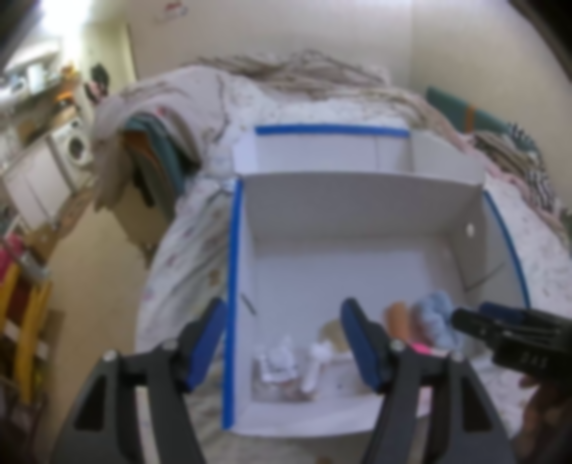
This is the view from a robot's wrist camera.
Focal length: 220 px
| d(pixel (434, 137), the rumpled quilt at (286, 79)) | 90.0 centimetres |
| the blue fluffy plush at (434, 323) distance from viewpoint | 20.8 centimetres |
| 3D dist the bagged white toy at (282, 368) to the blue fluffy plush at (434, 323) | 18.7 centimetres |
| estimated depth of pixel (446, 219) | 27.3 centimetres |
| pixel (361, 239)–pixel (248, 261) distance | 16.9 centimetres |
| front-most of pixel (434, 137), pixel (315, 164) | Pixel (315, 164) |
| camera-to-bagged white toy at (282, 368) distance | 20.2 centimetres |
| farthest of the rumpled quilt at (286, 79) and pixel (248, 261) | The rumpled quilt at (286, 79) |
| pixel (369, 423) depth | 17.1 centimetres |
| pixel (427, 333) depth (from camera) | 21.2 centimetres |
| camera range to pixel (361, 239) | 30.9 centimetres |
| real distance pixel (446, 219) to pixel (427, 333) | 17.8 centimetres |
